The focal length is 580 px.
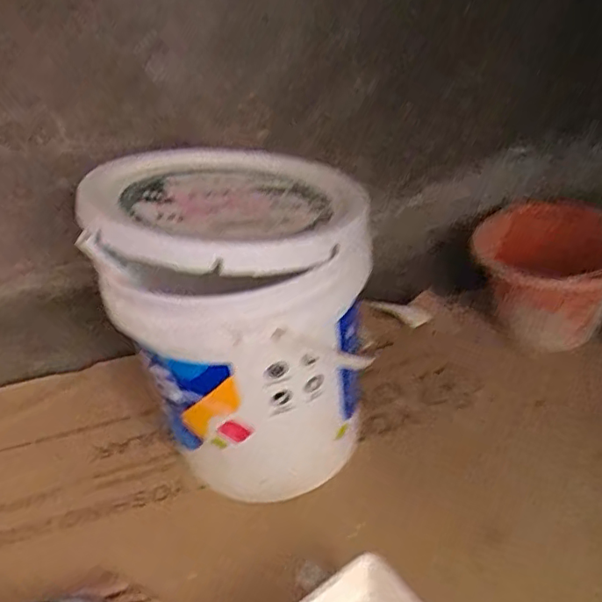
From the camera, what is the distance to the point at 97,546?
0.743 m

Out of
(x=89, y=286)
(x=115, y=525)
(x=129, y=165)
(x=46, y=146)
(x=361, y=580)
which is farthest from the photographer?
(x=89, y=286)

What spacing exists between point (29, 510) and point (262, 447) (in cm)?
33.1

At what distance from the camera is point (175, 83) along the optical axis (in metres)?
0.849

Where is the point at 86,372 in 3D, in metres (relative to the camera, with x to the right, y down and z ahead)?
(-0.372, 0.124, 1.005)

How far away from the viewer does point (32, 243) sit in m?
0.907

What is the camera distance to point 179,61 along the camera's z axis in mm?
831

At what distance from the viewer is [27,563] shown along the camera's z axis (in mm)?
728

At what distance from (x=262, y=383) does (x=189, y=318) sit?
112mm

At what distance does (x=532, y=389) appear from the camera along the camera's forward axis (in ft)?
2.791

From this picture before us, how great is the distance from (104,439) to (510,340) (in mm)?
664

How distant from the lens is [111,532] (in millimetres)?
753

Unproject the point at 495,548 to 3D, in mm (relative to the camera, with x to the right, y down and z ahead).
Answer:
(229, 292, 684)

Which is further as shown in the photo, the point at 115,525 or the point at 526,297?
the point at 526,297

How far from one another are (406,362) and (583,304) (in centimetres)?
26.5

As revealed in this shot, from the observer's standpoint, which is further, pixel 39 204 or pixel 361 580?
pixel 39 204

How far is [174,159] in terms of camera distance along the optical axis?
75.0 centimetres

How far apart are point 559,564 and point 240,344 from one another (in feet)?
1.485

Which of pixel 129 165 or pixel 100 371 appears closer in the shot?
pixel 129 165

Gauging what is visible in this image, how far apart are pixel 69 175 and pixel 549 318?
29.94 inches

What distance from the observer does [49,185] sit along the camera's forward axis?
2.848 feet

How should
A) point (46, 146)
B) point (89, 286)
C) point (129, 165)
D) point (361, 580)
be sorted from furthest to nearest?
1. point (89, 286)
2. point (46, 146)
3. point (129, 165)
4. point (361, 580)

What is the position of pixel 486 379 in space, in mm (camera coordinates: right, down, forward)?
(279, 118, 870)
